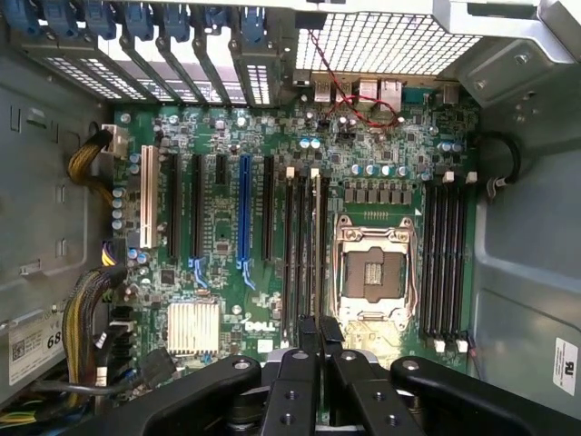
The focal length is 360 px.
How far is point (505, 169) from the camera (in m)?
0.285
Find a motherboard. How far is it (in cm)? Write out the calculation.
Position in the image: (257, 220)
Opposite edges: (113, 228), (473, 229)
Size in the image = √((473 − 113)² + (229 − 228)²) = 360 px
Physical size ≈ 31.8 cm
Depth = focal length × physical size / size in the image = 360 × 31.8 / 360 = 31.8 cm
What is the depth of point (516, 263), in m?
0.268
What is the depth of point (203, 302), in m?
0.312
